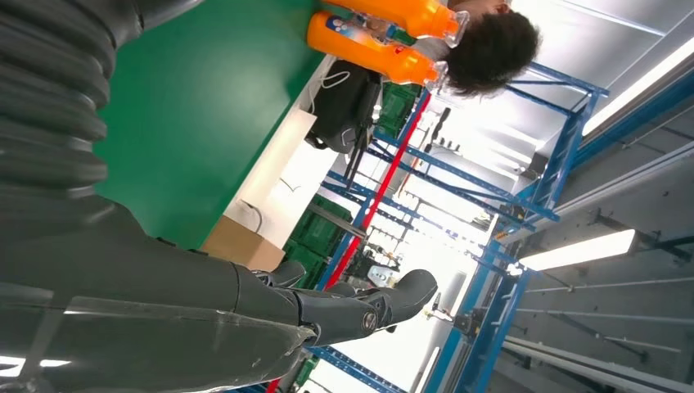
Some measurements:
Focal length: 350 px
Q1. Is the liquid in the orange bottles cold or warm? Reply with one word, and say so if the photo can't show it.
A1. Unknown

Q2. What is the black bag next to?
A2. The green table

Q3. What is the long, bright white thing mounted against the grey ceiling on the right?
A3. It is a ceiling light.

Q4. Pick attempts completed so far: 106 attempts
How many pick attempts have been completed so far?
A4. 106 attempts

Q5. Give the depth of pixel x=431, y=19 relative to the camera. Use mm.
A5. Looks like 589 mm.

Q6. Along the viewing direction, how far away is the upright bottles @ x=368, y=49? Use mm.
A6. Approximately 636 mm.

Q7. Compute the norm of the vector from the upright bottles @ x=368, y=49 to pixel x=431, y=19. Use mm.
A7. Estimated: 117 mm.

